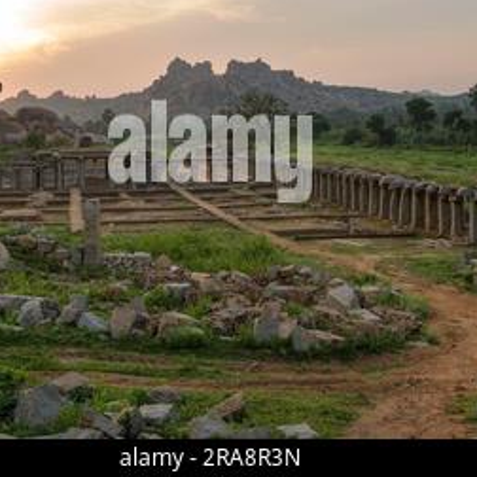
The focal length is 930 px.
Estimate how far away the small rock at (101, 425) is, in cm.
797.7
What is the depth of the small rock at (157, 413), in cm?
870.3
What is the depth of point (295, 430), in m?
8.27
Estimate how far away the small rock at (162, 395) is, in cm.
939.8
